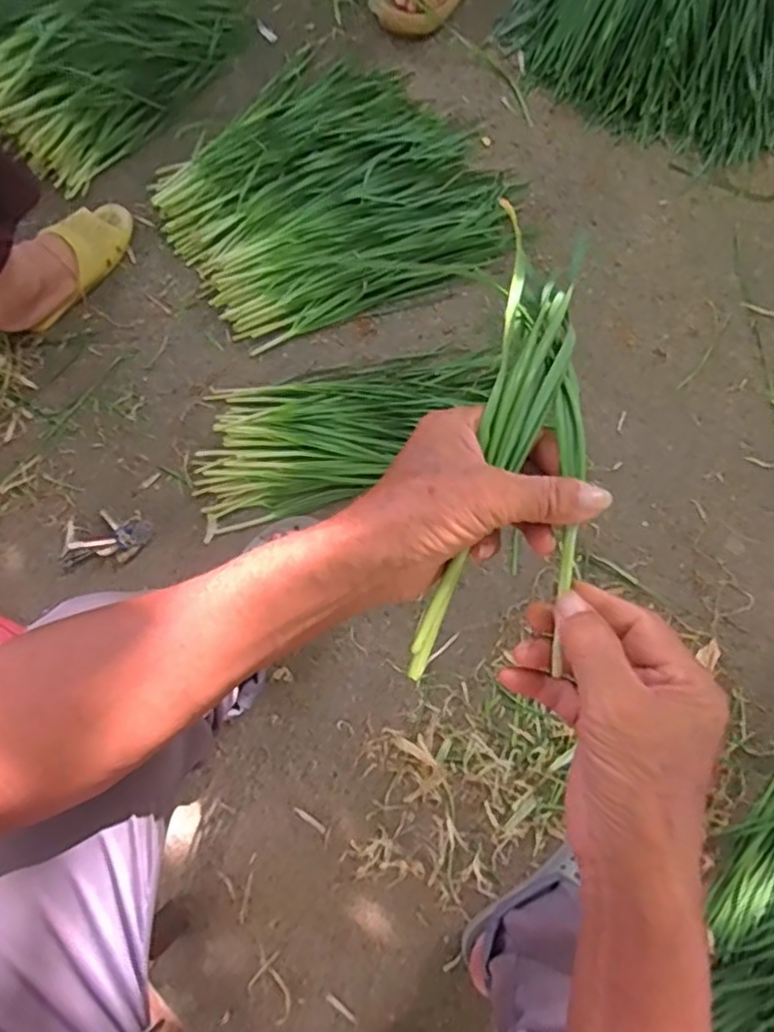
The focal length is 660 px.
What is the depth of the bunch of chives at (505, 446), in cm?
36.9
